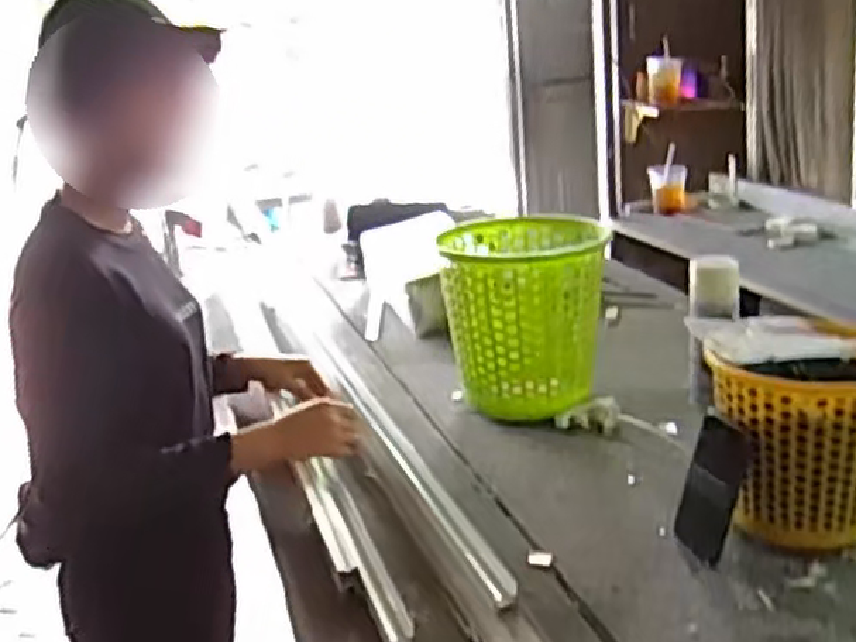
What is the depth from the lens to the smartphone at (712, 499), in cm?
102.3
